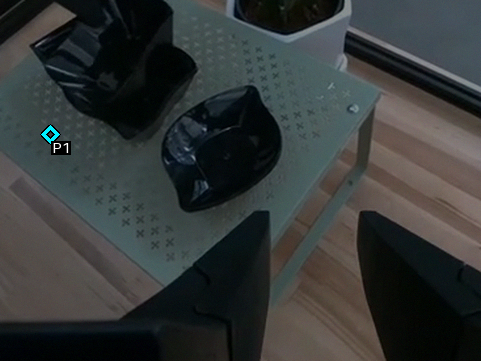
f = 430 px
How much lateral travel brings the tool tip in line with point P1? left by 214 mm
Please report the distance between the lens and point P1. approx. 375 mm
